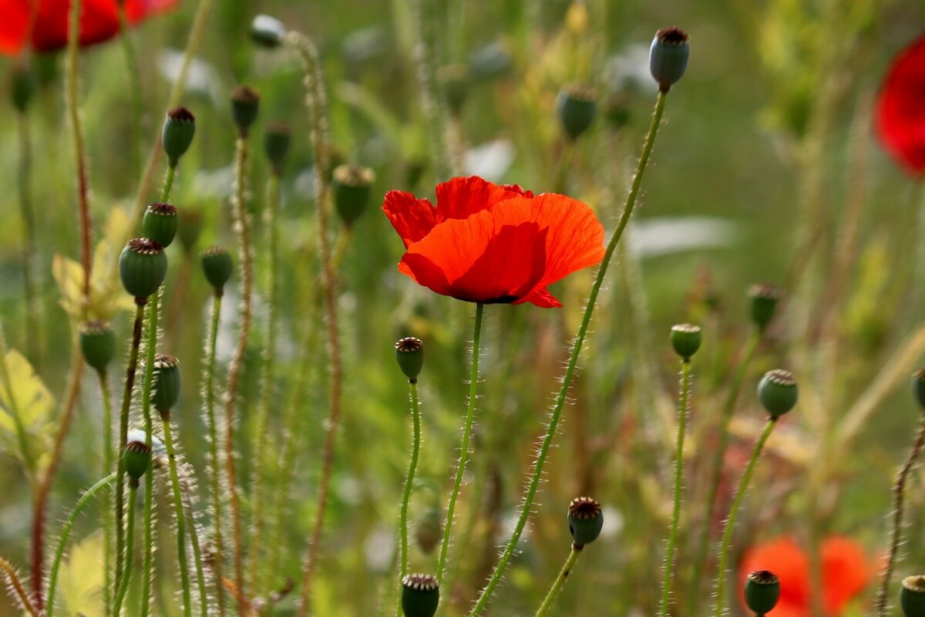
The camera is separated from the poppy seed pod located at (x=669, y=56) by 44.9 cm.
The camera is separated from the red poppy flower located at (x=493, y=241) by 46.5 cm.
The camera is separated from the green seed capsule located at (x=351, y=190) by 55.0 cm.
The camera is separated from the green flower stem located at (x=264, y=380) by 54.8 cm.
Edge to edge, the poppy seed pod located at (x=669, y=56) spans 1.0 cm.
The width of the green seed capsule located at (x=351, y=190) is 1.2 cm.
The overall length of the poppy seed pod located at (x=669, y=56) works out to 1.7 cm.
